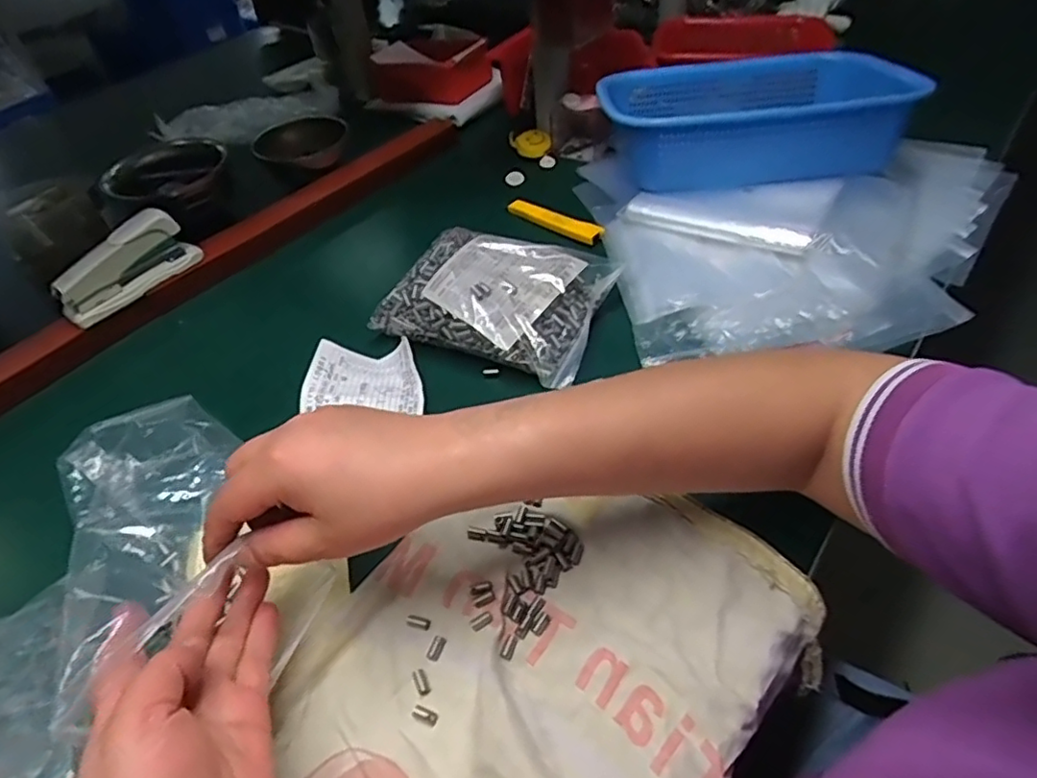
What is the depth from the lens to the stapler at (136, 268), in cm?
55.5
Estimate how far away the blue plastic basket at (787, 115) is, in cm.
62.9
